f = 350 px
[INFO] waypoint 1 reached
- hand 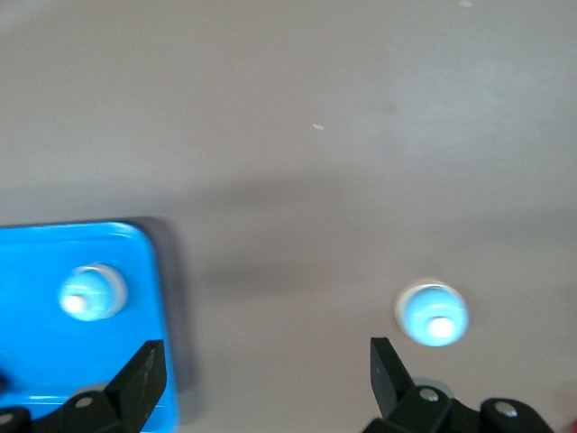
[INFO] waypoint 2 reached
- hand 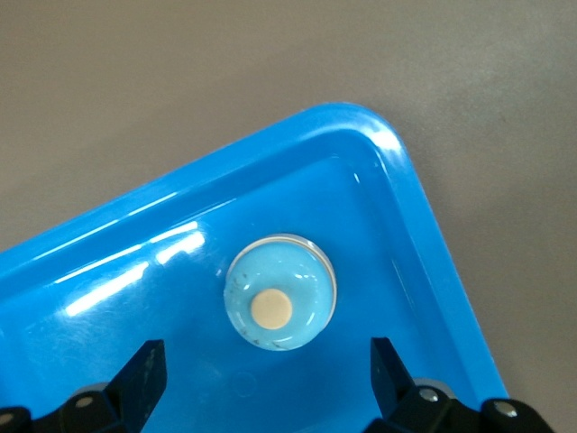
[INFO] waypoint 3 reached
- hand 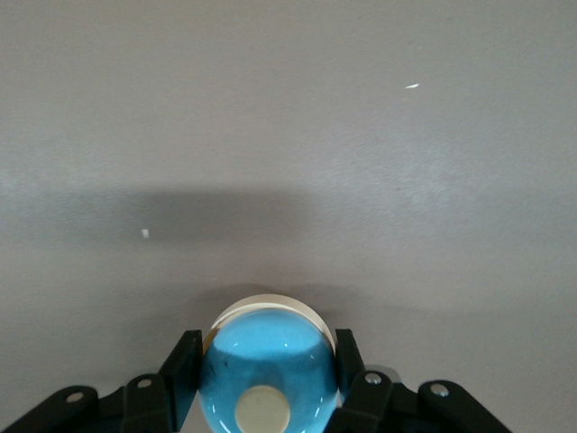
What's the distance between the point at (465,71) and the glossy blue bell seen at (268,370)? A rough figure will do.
~18 cm
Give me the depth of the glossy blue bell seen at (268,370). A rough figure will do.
~13 cm
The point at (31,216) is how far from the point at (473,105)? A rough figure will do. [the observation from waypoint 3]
~25 cm
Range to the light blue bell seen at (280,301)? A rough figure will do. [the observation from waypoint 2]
~17 cm
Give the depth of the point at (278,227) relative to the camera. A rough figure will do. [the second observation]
~21 cm
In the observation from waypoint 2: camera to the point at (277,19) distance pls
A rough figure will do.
~21 cm
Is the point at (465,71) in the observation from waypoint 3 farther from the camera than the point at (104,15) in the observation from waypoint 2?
no
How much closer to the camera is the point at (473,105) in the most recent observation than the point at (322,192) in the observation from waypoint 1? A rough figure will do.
17 cm
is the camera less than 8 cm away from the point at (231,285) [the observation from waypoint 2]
no
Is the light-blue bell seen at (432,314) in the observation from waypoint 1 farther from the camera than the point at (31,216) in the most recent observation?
yes
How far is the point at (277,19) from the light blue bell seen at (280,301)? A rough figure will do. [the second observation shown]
~16 cm
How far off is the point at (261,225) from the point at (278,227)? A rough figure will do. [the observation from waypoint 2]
~1 cm
